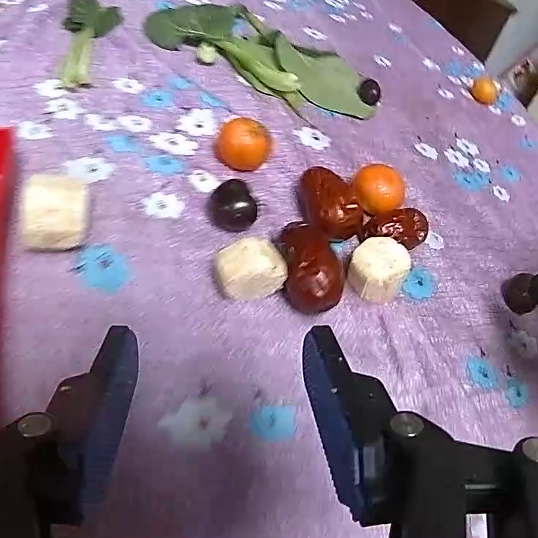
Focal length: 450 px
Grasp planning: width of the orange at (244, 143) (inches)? That'd be about 1.3 inches.
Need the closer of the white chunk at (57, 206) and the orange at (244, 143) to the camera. The white chunk, it seems.
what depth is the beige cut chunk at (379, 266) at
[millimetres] Roughly 221 millimetres from the viewpoint.
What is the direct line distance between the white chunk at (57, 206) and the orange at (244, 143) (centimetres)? About 11.6 centimetres apart.
